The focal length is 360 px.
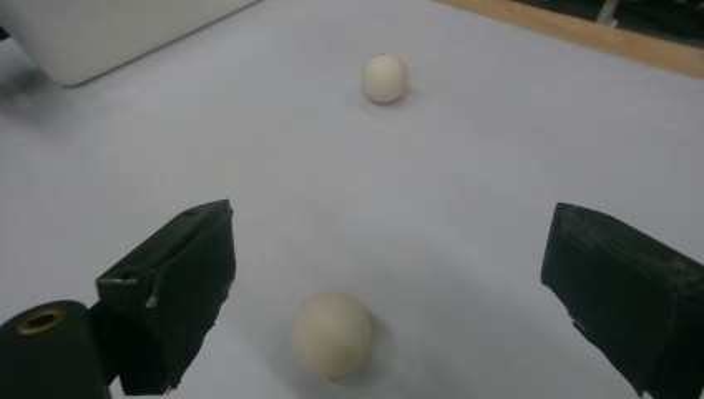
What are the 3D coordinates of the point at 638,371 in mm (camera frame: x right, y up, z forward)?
(53, -32, 66)

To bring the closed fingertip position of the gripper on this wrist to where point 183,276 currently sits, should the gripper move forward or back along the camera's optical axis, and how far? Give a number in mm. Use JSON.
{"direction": "back", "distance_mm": 44}

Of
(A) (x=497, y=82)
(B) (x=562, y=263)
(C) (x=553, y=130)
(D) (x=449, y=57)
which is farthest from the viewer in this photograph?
(D) (x=449, y=57)

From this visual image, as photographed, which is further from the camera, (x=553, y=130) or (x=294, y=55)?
(x=294, y=55)

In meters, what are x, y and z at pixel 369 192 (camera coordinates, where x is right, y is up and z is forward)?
(0.013, 0.005, 0.264)

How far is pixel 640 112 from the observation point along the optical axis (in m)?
0.301

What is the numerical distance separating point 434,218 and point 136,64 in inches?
14.13

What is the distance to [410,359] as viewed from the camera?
192 millimetres

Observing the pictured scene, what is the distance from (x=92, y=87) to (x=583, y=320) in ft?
1.477

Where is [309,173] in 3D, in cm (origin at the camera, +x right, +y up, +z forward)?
(-3.2, 1.9, 27.8)

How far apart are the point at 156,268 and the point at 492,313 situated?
0.190 metres

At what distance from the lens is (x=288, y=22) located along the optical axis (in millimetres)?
430

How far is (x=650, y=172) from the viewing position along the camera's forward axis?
0.857ft

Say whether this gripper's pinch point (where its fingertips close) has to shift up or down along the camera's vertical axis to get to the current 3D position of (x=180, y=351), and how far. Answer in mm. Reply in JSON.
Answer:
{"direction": "down", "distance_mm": 22}

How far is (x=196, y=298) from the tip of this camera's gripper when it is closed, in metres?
0.058

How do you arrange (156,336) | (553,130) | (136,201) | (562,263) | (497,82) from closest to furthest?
(156,336), (562,263), (136,201), (553,130), (497,82)

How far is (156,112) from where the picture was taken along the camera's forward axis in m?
0.336

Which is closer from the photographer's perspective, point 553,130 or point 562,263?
point 562,263

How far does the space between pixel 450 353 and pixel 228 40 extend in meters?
0.392

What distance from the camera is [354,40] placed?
15.67 inches

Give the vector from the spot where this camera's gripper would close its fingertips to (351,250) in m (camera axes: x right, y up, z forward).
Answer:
(-0.009, -0.027, 0.123)

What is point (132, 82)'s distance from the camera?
0.368 meters

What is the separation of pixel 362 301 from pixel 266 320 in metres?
0.057

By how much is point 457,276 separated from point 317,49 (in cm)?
28.9

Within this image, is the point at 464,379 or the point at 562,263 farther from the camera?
the point at 464,379

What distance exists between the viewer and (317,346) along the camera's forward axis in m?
0.166

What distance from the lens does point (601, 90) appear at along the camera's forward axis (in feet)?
1.055
